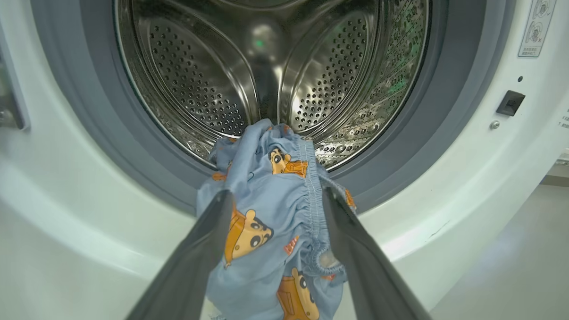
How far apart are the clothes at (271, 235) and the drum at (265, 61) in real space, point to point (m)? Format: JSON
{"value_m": 0.350}
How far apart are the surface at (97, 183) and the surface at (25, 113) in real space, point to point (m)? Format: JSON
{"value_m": 0.063}
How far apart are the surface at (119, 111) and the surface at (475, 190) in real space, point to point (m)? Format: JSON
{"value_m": 0.331}
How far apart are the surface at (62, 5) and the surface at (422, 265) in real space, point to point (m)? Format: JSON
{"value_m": 0.387}
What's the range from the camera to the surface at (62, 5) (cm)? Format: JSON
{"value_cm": 11.2}
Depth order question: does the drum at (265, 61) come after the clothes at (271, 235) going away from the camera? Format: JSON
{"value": true}
